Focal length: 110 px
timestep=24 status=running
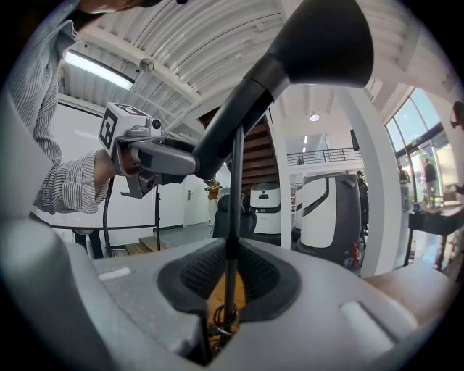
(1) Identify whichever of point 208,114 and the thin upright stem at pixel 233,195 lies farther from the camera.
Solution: point 208,114
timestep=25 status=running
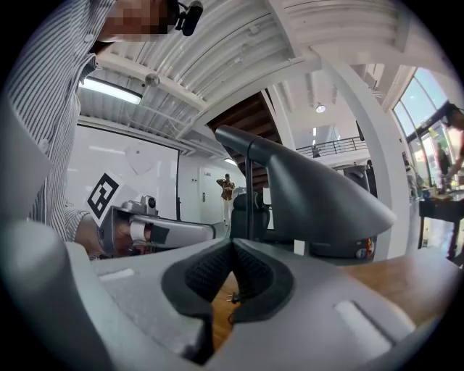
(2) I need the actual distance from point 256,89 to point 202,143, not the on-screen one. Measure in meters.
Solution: 2.02 metres
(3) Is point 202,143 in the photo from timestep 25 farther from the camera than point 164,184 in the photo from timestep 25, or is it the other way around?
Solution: point 202,143 in the photo from timestep 25
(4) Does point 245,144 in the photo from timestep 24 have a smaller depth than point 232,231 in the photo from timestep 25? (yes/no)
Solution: no
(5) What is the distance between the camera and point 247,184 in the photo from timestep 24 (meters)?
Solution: 3.18 metres
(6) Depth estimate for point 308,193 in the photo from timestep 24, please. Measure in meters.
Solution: 1.13 metres
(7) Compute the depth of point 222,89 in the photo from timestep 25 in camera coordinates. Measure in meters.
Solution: 1.52 metres
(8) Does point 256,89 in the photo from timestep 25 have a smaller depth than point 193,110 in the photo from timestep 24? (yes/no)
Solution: yes
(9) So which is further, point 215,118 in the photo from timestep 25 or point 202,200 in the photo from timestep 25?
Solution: point 202,200 in the photo from timestep 25
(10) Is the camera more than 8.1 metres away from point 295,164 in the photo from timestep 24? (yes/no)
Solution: no
